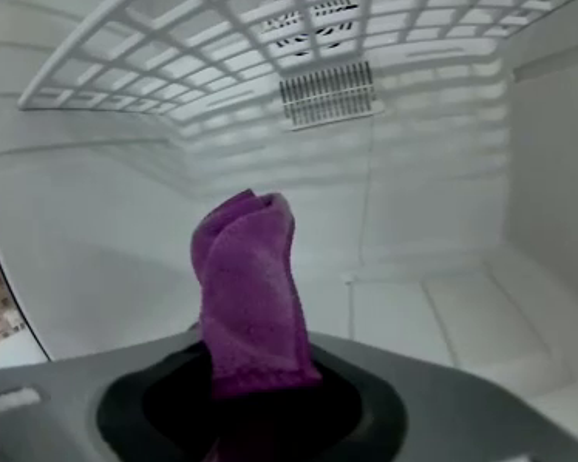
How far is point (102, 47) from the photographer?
0.406ft

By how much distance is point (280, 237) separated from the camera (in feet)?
0.326

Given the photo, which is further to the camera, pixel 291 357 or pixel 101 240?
pixel 101 240

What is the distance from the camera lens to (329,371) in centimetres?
7.7

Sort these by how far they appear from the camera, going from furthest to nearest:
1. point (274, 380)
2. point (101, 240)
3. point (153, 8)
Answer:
point (153, 8)
point (101, 240)
point (274, 380)

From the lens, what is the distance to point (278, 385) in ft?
0.245

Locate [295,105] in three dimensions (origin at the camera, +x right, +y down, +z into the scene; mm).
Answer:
(9, -119, 207)

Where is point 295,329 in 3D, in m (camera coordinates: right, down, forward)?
(0.003, 0.037, 0.084)

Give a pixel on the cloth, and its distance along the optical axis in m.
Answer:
[251, 280], 0.089 m

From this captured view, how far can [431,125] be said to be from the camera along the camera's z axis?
189 millimetres

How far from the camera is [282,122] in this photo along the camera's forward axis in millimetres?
215

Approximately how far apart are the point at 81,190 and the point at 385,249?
0.853 ft

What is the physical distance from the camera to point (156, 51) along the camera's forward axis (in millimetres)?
184

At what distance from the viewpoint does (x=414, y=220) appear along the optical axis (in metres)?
0.213

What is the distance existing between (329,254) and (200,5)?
0.226 m

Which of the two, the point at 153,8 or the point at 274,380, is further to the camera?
the point at 153,8

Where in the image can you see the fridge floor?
(481, 320)

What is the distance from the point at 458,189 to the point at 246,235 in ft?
0.675

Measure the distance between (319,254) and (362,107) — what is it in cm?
14.9
